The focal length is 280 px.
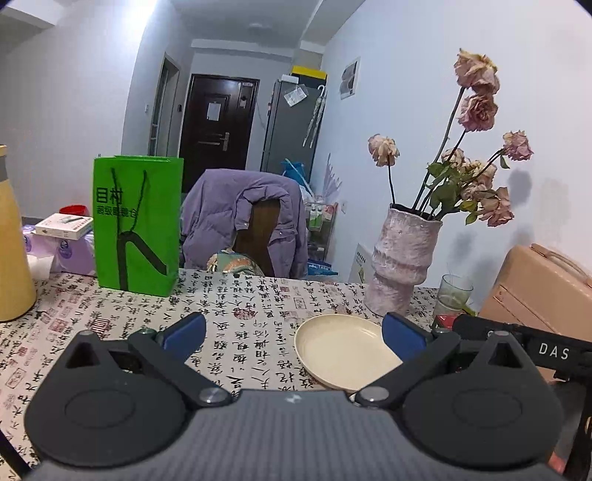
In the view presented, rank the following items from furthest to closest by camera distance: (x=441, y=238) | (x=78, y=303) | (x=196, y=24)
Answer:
(x=196, y=24) → (x=441, y=238) → (x=78, y=303)

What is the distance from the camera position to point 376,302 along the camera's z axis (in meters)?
0.608

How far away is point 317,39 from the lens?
2867 mm

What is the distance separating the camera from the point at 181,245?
3.887 feet

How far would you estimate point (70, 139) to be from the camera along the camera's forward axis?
6.551 ft

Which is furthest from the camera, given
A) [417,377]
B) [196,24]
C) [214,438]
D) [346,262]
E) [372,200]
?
[196,24]

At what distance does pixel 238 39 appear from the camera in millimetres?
3499

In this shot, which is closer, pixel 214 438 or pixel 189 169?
pixel 214 438

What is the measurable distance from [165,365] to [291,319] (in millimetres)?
491

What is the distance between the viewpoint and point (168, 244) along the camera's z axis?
50.8 cm

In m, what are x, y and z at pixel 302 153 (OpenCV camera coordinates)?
(0.089, -1.043, 3.004)

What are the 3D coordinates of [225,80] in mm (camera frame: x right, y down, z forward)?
(-1195, -2874, 4062)

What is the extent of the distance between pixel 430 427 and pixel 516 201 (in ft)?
2.672

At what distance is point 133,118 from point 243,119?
2.394 m

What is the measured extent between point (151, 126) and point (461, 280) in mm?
3607

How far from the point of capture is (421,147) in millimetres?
1083

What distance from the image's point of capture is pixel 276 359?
0.428 m

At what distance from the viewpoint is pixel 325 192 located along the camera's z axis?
96.82 inches

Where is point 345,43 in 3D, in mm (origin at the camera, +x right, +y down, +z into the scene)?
(508, -2015, 2168)

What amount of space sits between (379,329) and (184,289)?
41.9 centimetres

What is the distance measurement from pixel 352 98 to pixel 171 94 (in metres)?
2.931

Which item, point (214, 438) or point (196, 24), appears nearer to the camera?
point (214, 438)

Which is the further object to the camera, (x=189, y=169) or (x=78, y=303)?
(x=189, y=169)
